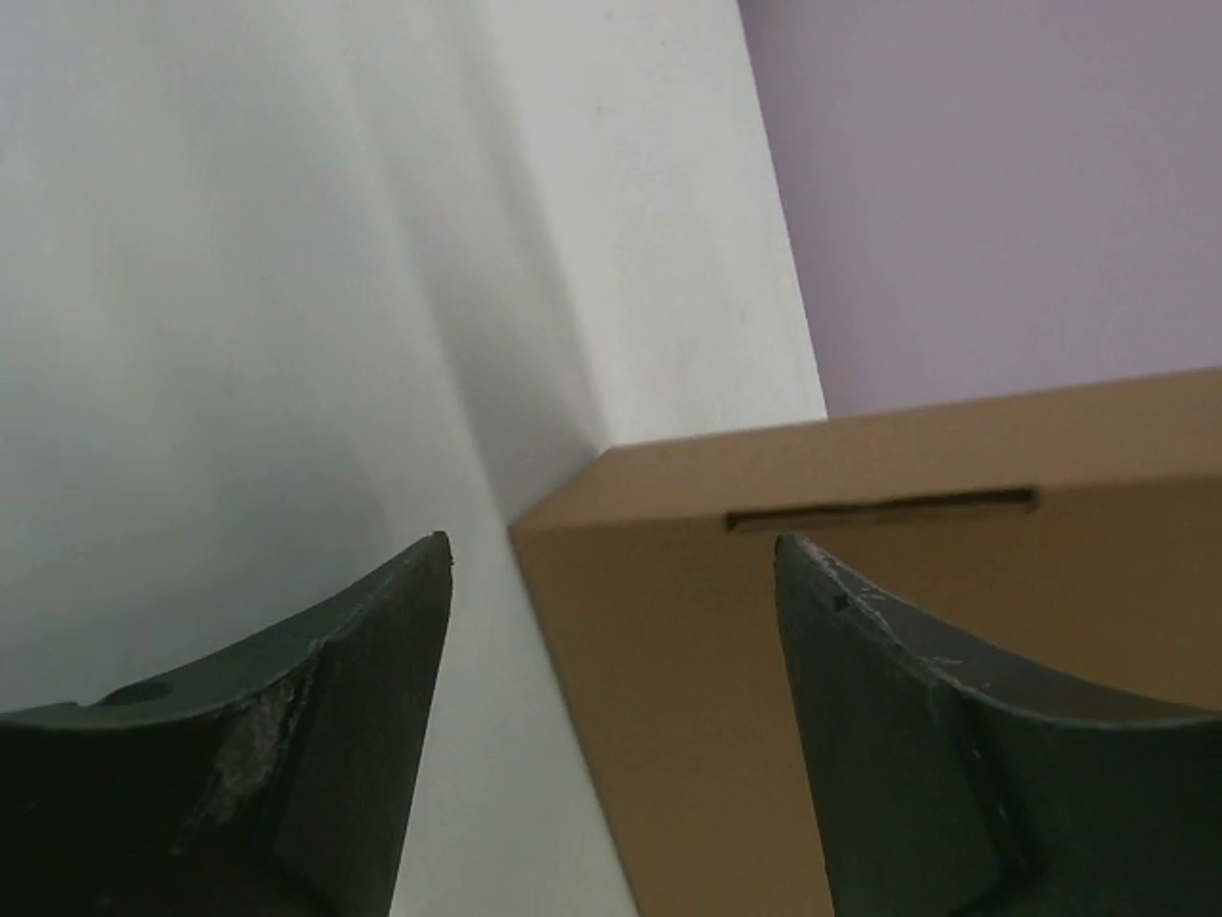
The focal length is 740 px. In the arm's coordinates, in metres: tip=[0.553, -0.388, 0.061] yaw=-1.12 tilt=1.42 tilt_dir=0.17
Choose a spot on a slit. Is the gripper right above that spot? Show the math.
Slit: pixel (883, 511)
Going straight down, the gripper lands at: (464, 566)
Gap right in the image ≈ 0.019 m
Gap up in the image ≈ 0.005 m
Image right, in the arm's axes = (cos(yaw), sin(yaw)) = (cos(-1.12), sin(-1.12)) = (0.436, -0.900)
Image up, in the arm's axes = (-sin(yaw), cos(yaw)) = (0.900, 0.436)
Move = gap right × image right + gap up × image up = 0.019 × (0.436, -0.900) + 0.005 × (0.900, 0.436) = (0.013, -0.015) m
Target = tip + move = (0.553, -0.388) + (0.013, -0.015) = (0.566, -0.403) m
Distance to move = √(0.013² + (-0.015)²) = 0.01985 m
Lined up (within 0.02 m)? 0.01985 < 0.02, so yes
